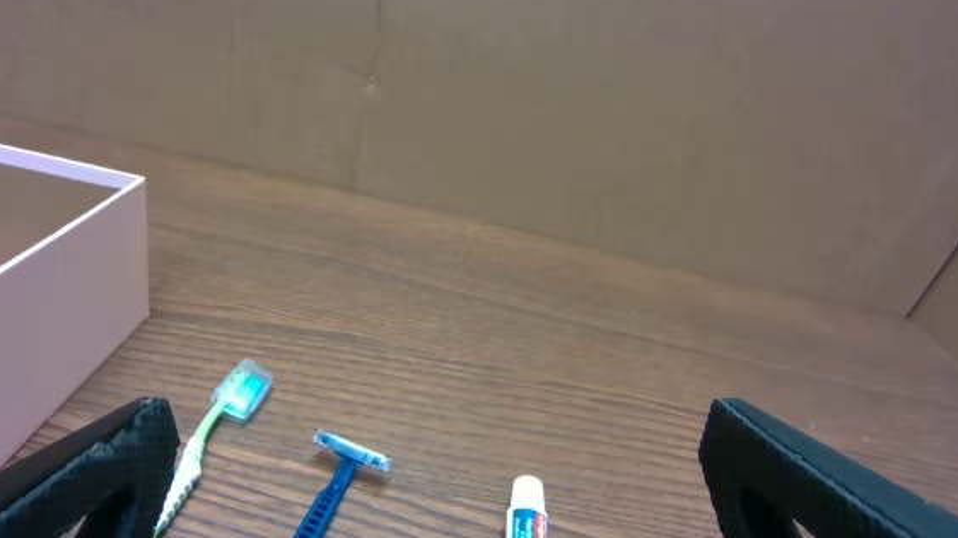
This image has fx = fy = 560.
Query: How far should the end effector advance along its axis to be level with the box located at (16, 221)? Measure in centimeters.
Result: 25.4 centimeters.
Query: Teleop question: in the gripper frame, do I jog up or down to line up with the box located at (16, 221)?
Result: Down.
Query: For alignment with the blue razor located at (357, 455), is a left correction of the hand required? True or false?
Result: True.
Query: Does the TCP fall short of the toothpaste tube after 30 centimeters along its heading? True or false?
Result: False.
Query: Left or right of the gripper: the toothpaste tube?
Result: Right.
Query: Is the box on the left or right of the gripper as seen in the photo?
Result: Left.
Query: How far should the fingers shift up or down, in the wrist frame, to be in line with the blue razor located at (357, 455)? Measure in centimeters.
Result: 16.3 centimeters down.
